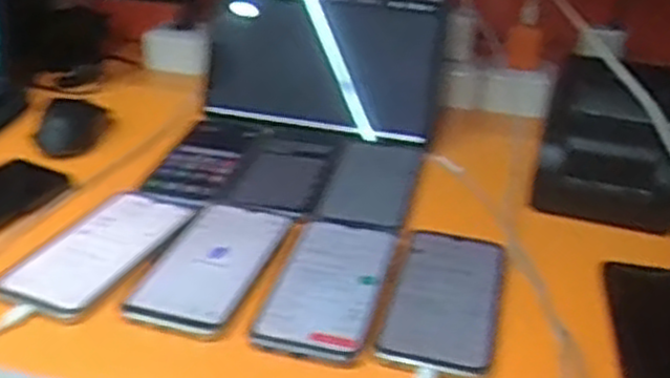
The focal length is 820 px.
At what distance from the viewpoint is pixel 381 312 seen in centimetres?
59.0

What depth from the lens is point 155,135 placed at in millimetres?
831

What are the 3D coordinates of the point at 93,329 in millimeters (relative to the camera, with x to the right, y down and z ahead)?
(-167, 97, 563)

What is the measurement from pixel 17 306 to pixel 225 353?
0.155 metres

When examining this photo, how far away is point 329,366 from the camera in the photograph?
541 mm

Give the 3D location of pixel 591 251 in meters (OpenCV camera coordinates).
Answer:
(0.224, 0.054, 0.727)

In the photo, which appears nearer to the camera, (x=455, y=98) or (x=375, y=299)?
(x=375, y=299)

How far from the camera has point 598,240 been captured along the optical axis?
716 millimetres

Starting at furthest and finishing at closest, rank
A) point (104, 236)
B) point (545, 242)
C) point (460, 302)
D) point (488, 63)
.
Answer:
point (488, 63)
point (545, 242)
point (104, 236)
point (460, 302)

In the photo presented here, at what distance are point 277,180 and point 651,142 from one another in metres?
0.334

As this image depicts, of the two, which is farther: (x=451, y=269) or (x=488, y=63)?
(x=488, y=63)

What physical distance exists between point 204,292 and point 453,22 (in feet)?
1.686

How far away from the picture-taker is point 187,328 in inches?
22.06

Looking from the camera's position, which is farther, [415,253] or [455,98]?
[455,98]

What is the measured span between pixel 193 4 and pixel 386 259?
0.638 metres

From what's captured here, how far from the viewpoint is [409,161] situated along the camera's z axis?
82.7 cm

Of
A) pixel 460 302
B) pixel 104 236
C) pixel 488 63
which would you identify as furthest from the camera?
pixel 488 63

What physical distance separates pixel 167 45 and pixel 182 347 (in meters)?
0.562

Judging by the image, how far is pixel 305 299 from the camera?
1.921 feet

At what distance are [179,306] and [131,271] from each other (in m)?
0.063

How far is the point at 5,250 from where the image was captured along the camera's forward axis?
625 millimetres

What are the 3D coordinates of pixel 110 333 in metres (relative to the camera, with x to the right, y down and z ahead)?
(-0.155, 0.100, 0.563)

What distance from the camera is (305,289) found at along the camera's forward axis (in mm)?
599
